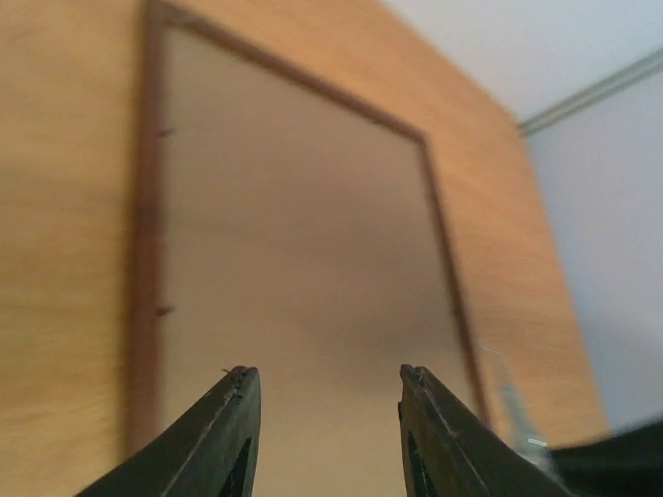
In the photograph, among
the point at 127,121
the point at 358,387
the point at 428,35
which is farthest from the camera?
the point at 428,35

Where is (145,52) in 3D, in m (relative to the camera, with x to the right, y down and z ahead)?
(-0.128, -0.136, 0.282)

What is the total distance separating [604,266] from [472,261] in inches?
14.15

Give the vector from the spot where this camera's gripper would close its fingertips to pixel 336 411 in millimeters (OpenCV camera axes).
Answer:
(5, 83, 189)

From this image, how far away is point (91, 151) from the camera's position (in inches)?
9.26

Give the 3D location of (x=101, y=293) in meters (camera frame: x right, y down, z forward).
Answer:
(-0.121, 0.026, 0.214)

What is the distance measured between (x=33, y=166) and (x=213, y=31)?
0.616ft

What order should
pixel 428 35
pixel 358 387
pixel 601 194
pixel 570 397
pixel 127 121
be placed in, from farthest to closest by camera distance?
pixel 601 194 > pixel 428 35 > pixel 570 397 > pixel 358 387 > pixel 127 121

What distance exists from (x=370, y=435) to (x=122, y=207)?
23.0 centimetres

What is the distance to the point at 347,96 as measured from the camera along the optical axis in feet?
1.391

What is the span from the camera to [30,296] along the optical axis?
0.193 metres

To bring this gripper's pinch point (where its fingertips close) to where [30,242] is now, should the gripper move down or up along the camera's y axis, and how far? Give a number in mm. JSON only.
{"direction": "up", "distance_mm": 35}

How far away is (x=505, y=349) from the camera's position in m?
0.485

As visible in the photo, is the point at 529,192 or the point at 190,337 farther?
the point at 529,192

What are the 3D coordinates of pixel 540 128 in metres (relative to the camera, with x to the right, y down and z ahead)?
(0.443, -0.244, 0.840)

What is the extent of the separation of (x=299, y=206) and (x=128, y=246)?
0.138 m

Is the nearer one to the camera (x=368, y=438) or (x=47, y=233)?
(x=47, y=233)

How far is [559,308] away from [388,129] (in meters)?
0.425

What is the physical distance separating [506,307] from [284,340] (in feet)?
1.184

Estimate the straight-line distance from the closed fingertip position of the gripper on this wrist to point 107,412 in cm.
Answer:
15.8

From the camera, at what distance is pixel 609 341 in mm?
670

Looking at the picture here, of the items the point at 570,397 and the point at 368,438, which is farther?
the point at 570,397

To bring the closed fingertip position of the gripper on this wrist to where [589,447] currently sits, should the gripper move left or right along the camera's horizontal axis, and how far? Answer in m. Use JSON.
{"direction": "right", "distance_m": 0.114}

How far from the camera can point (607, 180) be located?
2.389 ft

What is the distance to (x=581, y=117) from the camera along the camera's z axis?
2.581ft

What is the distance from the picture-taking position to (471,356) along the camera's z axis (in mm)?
420

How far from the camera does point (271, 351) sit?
0.873 feet
